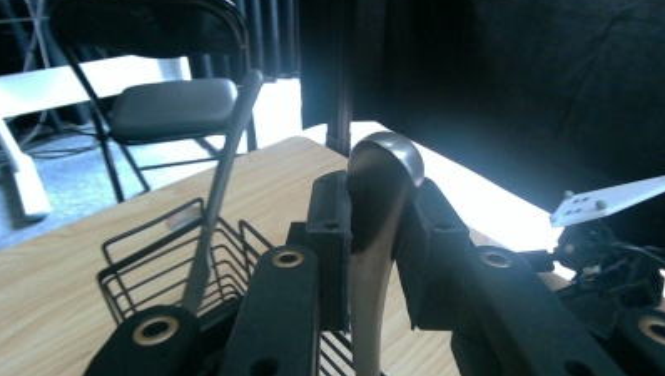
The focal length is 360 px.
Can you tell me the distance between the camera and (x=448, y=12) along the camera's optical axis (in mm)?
1168

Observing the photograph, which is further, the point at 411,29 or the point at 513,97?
the point at 411,29

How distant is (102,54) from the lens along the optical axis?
1.600 meters

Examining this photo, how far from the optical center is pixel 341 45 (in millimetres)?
1347

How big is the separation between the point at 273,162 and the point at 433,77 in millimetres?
949

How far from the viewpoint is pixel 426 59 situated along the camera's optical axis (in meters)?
1.298

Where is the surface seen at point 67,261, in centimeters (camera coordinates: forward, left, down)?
(38.4, 28.0, 7.8)

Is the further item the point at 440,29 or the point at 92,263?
the point at 440,29

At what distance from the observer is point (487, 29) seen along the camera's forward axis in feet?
3.576

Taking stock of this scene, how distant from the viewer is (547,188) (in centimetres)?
111.6

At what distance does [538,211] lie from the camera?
1170 millimetres

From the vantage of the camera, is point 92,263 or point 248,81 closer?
point 248,81

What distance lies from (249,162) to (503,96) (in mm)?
906

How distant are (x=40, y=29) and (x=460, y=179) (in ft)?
5.878

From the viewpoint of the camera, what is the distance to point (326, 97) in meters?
1.485

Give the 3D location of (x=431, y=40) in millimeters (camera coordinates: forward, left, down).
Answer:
(1254, -345, -510)

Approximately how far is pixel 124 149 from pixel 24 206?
0.471m
